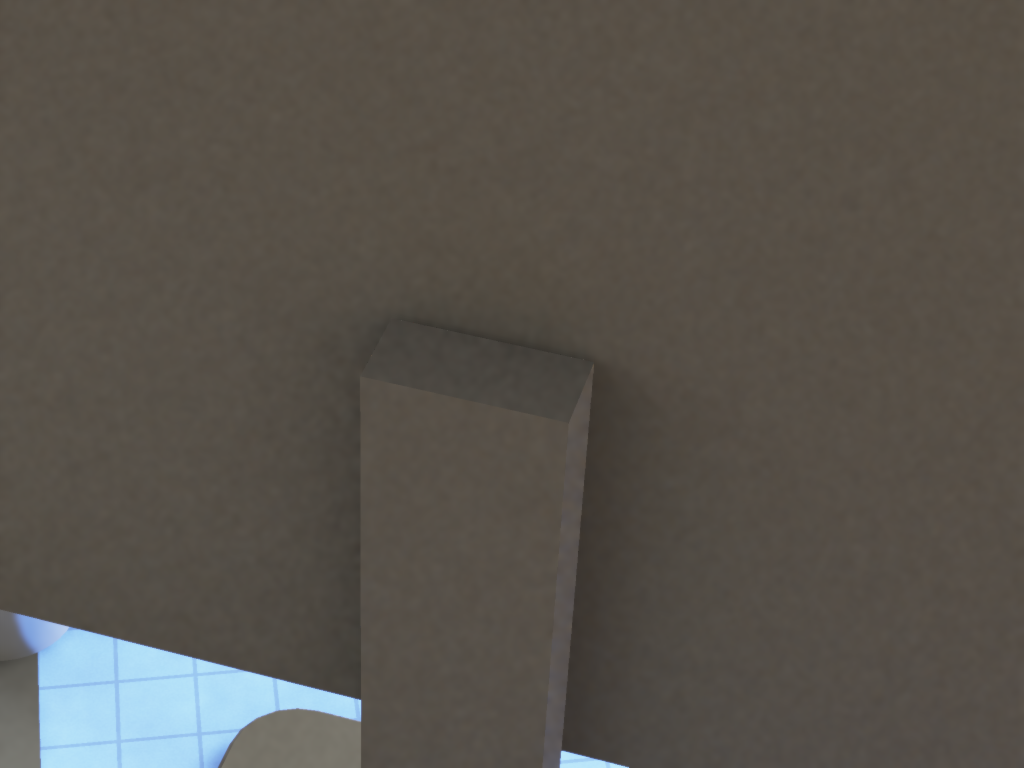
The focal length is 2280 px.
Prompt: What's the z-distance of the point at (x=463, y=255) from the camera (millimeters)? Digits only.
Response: 579

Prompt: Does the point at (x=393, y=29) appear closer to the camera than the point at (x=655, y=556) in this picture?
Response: yes

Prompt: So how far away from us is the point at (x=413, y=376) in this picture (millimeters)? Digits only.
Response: 580

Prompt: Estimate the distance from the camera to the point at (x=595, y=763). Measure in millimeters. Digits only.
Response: 848

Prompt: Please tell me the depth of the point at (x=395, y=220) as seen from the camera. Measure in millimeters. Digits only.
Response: 579

